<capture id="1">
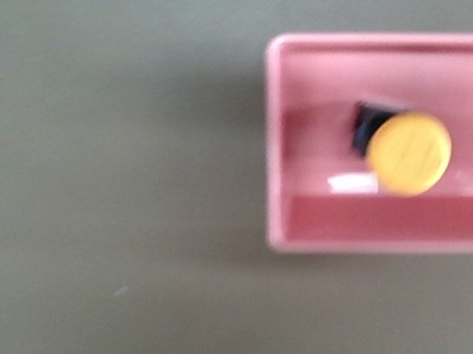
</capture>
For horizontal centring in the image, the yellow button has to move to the left.
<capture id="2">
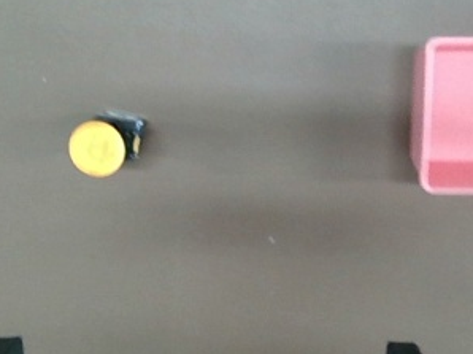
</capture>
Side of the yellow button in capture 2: left.
